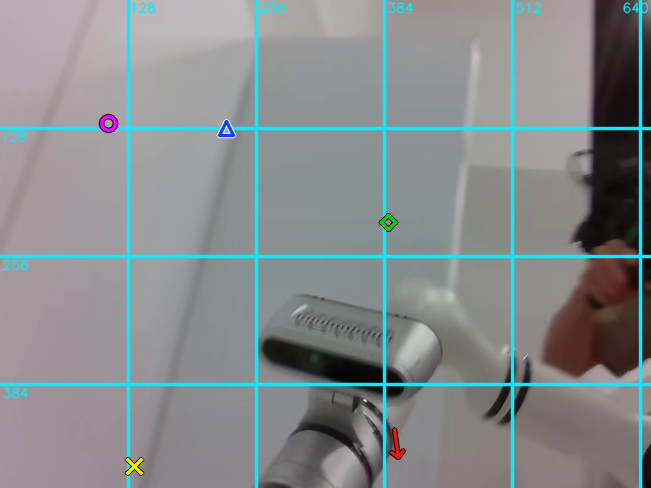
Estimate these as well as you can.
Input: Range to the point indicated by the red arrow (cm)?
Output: 78.2
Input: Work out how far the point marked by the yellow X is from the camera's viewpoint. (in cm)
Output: 83.9
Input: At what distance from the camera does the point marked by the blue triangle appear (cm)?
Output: 105.1
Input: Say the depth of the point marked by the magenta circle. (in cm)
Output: 74.0
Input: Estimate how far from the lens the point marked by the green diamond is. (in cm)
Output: 91.9
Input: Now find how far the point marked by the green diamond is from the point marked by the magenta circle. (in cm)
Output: 41.2
